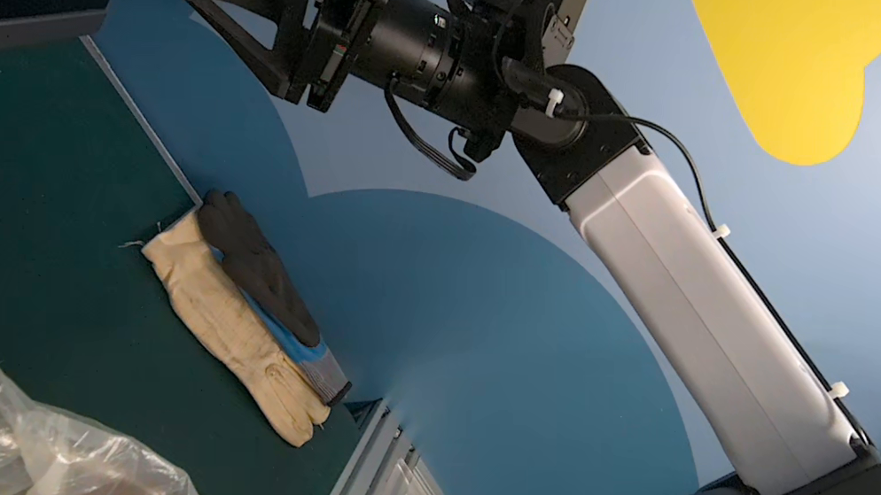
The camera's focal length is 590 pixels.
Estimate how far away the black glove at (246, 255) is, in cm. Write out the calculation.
True size ≈ 17.9 cm
Endpoints: (206, 193), (305, 345)
Size in the image = √((305 - 206)² + (345 - 193)²) = 181 px
Distance from the camera = focal length · true size / size in the image = 590 · 17.9 / 181 = 58.3 cm
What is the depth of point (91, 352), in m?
0.463
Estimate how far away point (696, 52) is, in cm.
51.2
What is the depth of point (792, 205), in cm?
54.0
